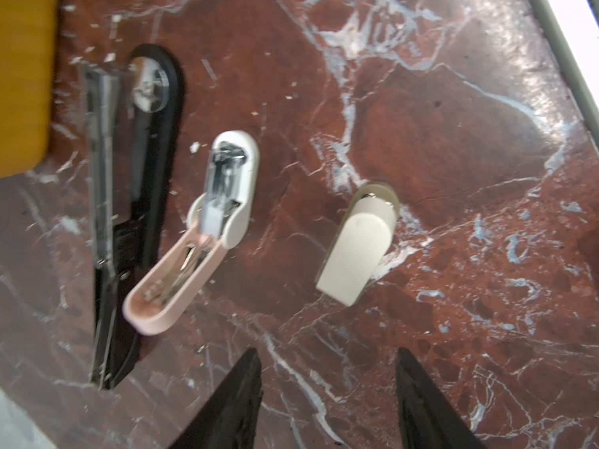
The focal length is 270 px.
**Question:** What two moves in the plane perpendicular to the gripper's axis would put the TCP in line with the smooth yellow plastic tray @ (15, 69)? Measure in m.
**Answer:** Aligning the claw with the smooth yellow plastic tray @ (15, 69) in the gripper's frame takes 0.183m left and 0.086m up.

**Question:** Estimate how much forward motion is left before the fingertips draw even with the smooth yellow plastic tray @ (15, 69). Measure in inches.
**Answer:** Ignoring sideways offset, the smooth yellow plastic tray @ (15, 69) is ahead of the fingertips along the tool axis by 4.6in.

